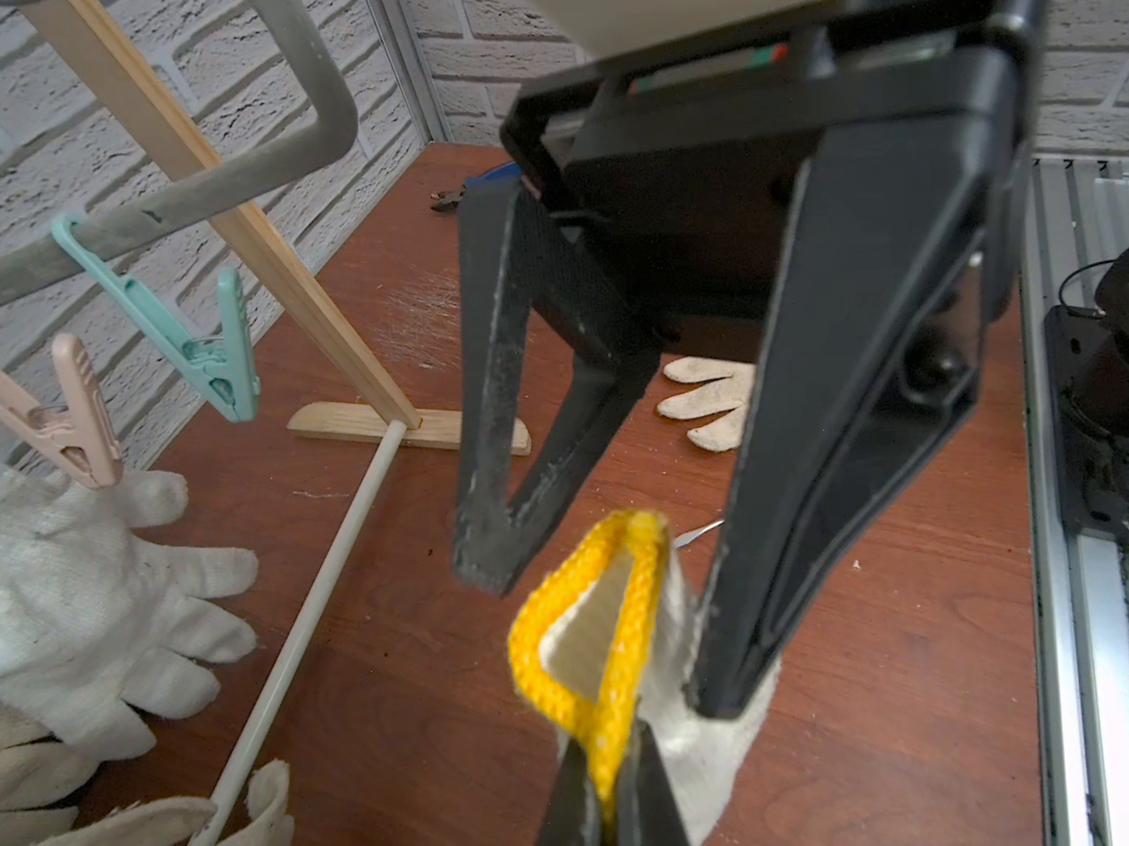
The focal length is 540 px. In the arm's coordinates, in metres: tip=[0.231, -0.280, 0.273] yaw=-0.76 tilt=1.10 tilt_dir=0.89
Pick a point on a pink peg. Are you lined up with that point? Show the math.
Pink peg: at (43, 412)
Where the gripper would land if it went straight down: (613, 742)
Error right in the picture ≈ -0.212 m
Error up in the picture ≈ 0.107 m
Picture right, in the arm's axes = (cos(yaw), sin(yaw)) = (cos(-0.76), sin(-0.76)) = (0.725, -0.689)
Picture up, in the arm's axes = (-sin(yaw), cos(yaw)) = (0.689, 0.725)
Move = error right * picture right + error up * picture up = -0.212 * (0.725, -0.689) + 0.107 * (0.689, 0.725) = (-0.080, 0.224) m
New position = tip + move = (0.231, -0.280) + (-0.080, 0.224) = (0.151, -0.056) m
Distance to move = sqrt((-0.080)^2 + 0.224^2) = 0.238 m
Lined up (within 0.02 m)? 0.238 >= 0.02, so no
